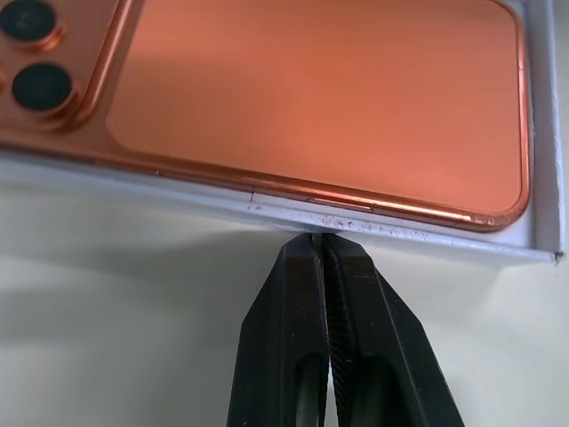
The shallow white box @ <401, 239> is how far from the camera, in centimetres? approx. 9.3 centimetres
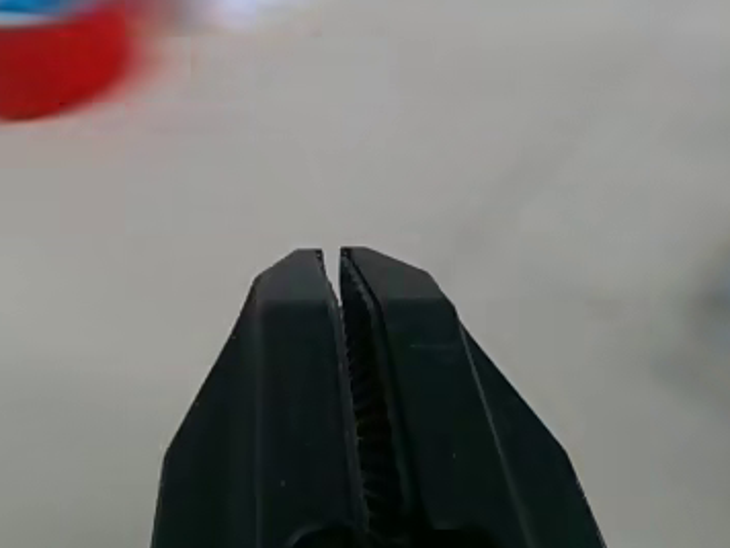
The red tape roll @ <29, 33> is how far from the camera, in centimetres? approx. 35.6 centimetres
